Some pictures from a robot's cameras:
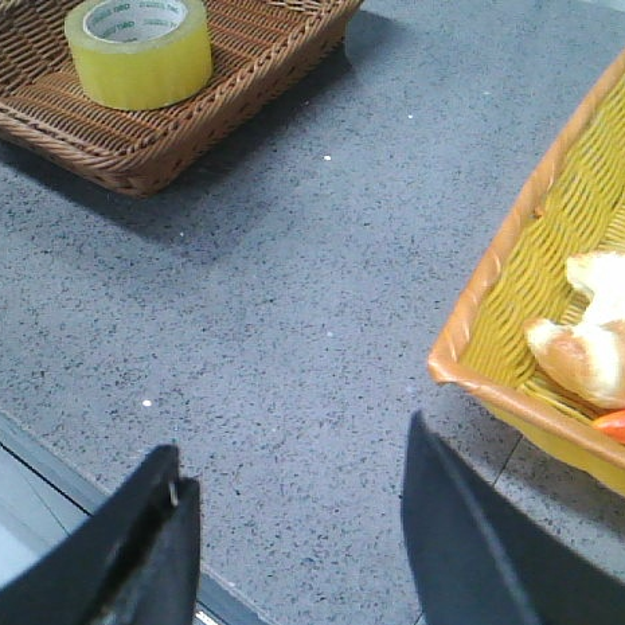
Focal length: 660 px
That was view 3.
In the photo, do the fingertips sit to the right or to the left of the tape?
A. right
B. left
A.
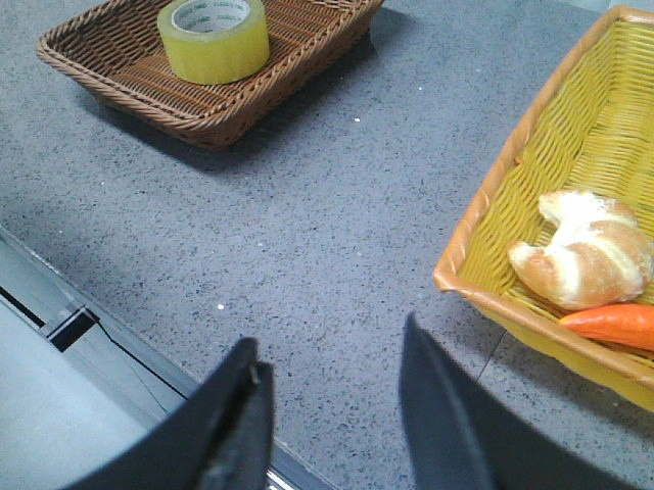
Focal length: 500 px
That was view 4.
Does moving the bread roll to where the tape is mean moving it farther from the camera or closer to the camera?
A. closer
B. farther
B.
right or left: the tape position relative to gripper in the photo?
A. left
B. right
A.
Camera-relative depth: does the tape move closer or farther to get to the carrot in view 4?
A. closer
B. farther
A.
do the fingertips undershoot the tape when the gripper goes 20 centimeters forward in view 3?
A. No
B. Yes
B.
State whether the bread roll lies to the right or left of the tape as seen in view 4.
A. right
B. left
A.
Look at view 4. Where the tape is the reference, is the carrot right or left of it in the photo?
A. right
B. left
A.
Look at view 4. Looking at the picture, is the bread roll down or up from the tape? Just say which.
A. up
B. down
B.
